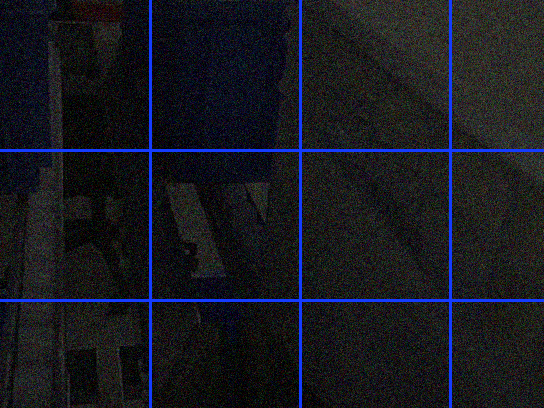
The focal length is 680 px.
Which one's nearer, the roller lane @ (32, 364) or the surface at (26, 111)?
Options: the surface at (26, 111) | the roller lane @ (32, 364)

the roller lane @ (32, 364)

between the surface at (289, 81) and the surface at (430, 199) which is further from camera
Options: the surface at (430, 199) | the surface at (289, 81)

the surface at (289, 81)

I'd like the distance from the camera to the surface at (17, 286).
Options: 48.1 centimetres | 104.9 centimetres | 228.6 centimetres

48.1 centimetres

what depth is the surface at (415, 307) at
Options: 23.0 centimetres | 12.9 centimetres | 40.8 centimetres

23.0 centimetres

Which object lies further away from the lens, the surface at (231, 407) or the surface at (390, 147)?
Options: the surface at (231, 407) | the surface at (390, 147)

the surface at (390, 147)

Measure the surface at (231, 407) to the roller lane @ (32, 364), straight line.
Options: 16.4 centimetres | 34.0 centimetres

34.0 centimetres

